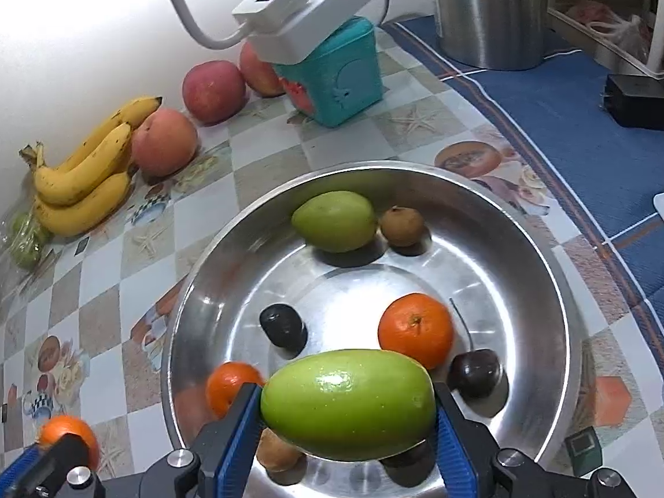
larger camera distance the teal box near (337,80) or the oval green fruit near (360,404) ... teal box
the oval green fruit near (360,404) actual length (cm) ... 5.4
